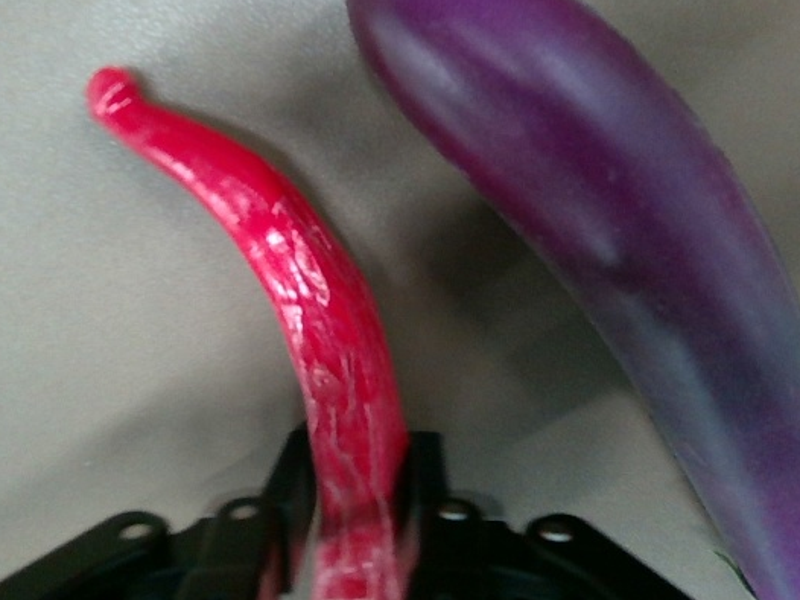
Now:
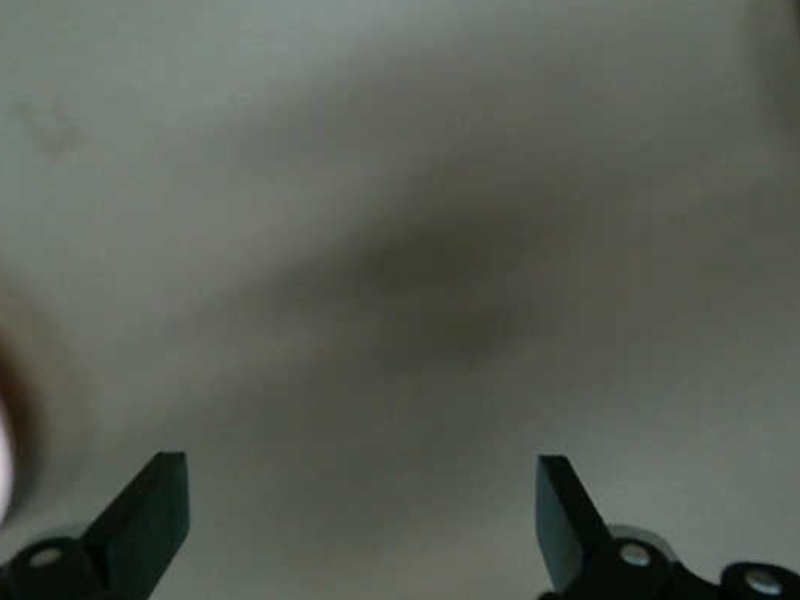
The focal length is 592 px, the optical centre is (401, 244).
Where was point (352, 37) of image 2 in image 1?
out of view
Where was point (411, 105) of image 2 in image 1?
out of view
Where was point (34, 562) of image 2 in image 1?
on the gripper
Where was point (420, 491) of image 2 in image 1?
out of view
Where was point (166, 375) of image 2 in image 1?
out of view
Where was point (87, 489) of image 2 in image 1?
out of view
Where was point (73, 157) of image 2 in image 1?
out of view
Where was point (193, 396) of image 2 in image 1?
out of view
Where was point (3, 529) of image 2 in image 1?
out of view
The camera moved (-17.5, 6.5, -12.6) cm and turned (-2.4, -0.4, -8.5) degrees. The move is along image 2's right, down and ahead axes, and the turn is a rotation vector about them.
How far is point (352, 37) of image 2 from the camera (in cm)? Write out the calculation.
In image 1: out of view, so can't triangulate
Depth: about 25.6 cm
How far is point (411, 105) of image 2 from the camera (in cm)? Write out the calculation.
In image 1: out of view, so can't triangulate
Depth: about 26.6 cm
